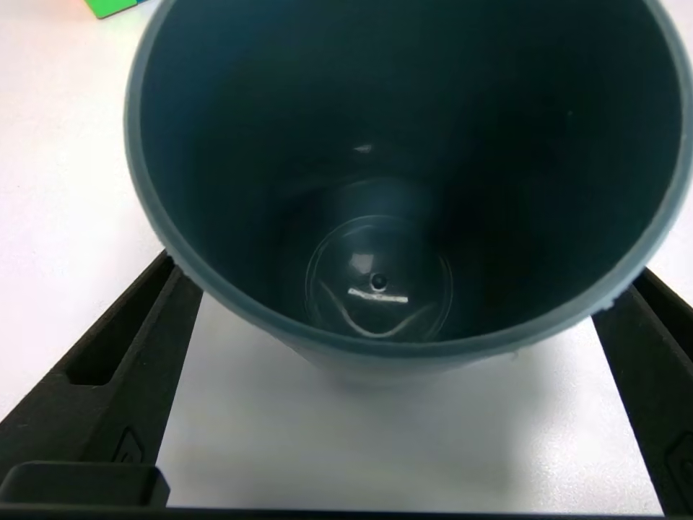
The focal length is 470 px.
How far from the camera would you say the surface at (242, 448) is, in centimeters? 14 centimeters
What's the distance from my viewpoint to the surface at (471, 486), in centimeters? 14 centimeters
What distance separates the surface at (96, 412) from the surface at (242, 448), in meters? 0.09 meters
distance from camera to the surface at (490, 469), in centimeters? 14 centimeters
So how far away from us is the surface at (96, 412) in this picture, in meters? 0.07 meters
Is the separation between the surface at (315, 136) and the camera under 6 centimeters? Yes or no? no
